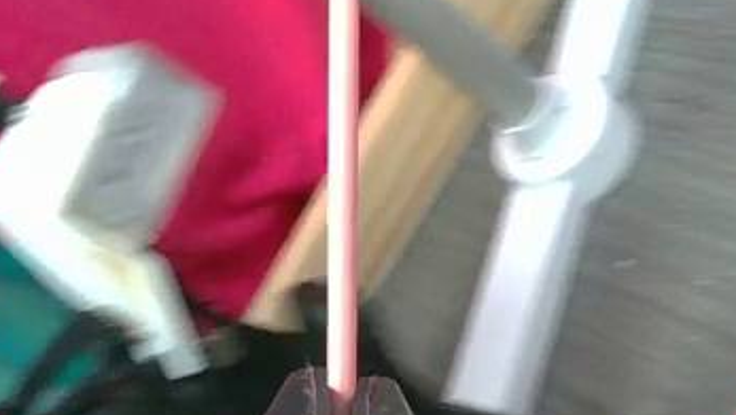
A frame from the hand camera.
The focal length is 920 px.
Q1. Could you estimate how far point (548, 259) is from the camera?
A1. Around 15.0 in.

Q2. I need to know which is nearer the camera, point (149, 401) or point (664, 45).
A2. Point (149, 401).

Q3. How far away from the viewer does point (88, 394) sit?
A3. Around 9.0 in.

Q4. Between point (149, 401) and point (202, 191), what's the distance?
A4. Around 9.3 in.

Q5. What depth does the camera see point (539, 325) at?
A5. Around 14.8 in.

Q6. Length of the straight line joining point (664, 45) and point (548, 259)?
A6. Around 4.5 in.

Q7. Depth-wise, which is further back, point (202, 191) or point (170, 382)?
A7. Point (202, 191).

